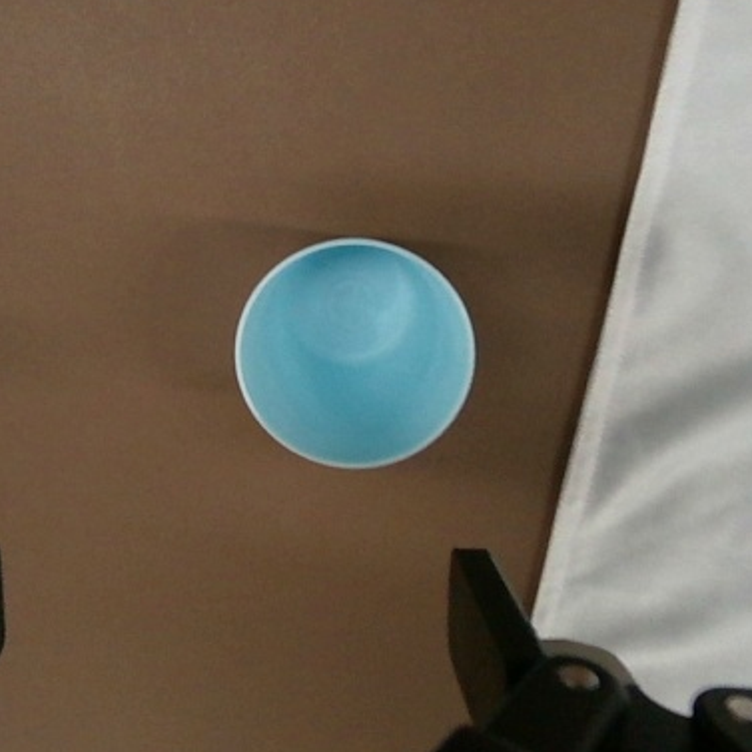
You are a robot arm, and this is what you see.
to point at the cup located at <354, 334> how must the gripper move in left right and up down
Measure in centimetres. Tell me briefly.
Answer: 4.5 cm right and 3.3 cm up, then it's aligned.
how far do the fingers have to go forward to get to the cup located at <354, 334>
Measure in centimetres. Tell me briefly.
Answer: 17.2 cm forward.
